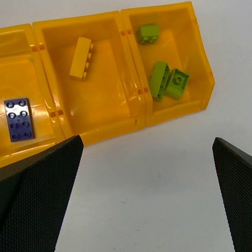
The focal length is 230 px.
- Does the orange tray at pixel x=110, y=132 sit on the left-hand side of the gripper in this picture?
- yes
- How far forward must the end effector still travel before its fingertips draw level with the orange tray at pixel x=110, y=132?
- Counting only the direction the gripper points, the orange tray at pixel x=110, y=132 is ahead of the jaw tips by 12.1 cm.
